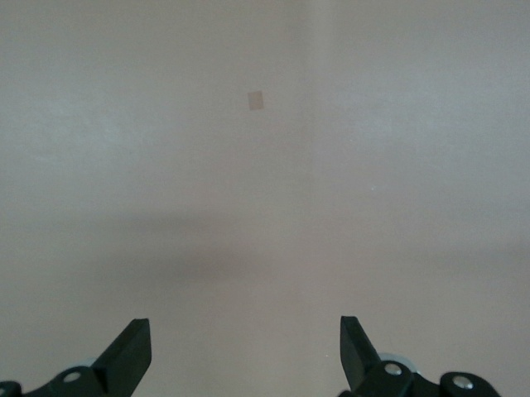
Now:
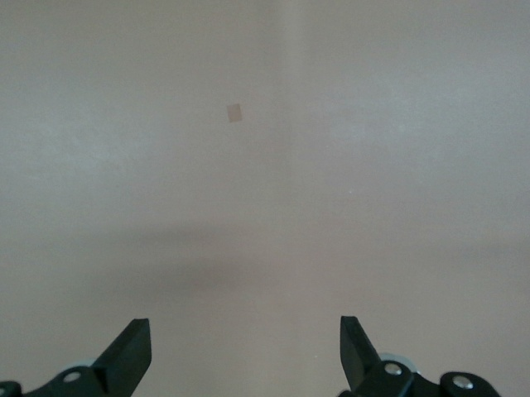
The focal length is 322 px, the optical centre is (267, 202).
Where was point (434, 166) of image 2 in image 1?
[461, 166]
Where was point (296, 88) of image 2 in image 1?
[322, 77]
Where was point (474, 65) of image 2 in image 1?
[511, 62]
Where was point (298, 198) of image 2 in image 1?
[317, 192]
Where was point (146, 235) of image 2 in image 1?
[157, 224]
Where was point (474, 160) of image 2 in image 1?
[504, 162]
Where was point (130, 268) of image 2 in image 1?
[139, 257]
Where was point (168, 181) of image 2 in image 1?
[183, 169]
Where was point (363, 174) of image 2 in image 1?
[387, 171]
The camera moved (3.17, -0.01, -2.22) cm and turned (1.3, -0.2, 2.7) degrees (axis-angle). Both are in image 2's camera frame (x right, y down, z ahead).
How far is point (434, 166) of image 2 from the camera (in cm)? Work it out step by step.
Same point in image 1: (461, 166)
Lens distortion: small
Without the rotation = (461, 166) rotated by (-1.3, 0.2, -2.7) degrees = (460, 164)
Disparity in x = 460 − 434 = 26 px
Pixels from centre = 460 − 267 = 193 px
Depth = (focal length × move right − pixels from centre × move ahead) / disparity = (322 × 3.17 − 193 × (-2.22)) / 26 = (1020.74 − (-428.46)) / 26 = 1449.2 / 26 = 55.7 cm
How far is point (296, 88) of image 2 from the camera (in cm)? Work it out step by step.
Same point in image 1: (322, 77)
Lens distortion: small
Without the rotation = (322, 77) rotated by (-1.3, 0.2, -2.7) degrees = (317, 83)
Disparity in x = 317 − 296 = 21 px
Pixels from centre = 317 − 267 = 50 px
Depth = (focal length × move right − pixels from centre × move ahead) / disparity = (322 × 3.17 − 50 × (-2.22)) / 21 = (1020.74 − (-111)) / 21 = 1131.74 / 21 = 53.9 cm
